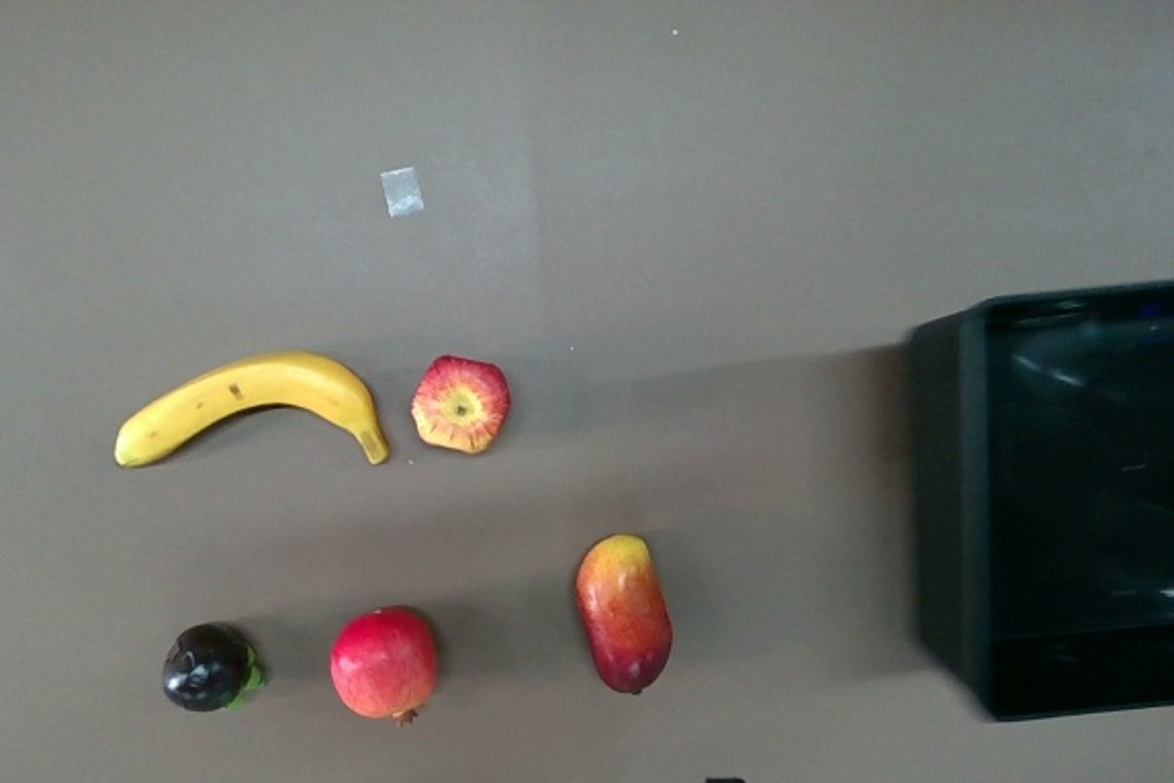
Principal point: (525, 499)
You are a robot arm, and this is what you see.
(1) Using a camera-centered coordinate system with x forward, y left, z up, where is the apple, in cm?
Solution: (52.4, 4.3, 6.3)
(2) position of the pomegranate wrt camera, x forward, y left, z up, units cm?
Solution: (56.0, 10.0, -11.6)
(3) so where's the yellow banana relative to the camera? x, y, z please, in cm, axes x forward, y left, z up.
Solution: (54.0, 18.5, 6.8)
